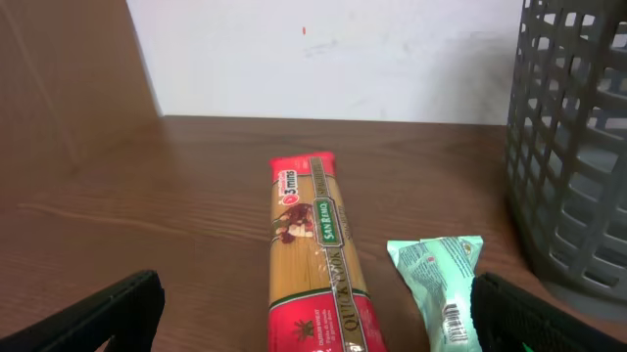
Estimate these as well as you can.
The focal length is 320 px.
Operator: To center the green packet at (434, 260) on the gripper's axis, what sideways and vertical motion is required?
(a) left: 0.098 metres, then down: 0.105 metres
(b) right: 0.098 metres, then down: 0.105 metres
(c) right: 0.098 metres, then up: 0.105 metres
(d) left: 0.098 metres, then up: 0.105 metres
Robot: b
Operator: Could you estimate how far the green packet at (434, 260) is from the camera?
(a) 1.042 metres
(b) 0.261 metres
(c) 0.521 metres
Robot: b
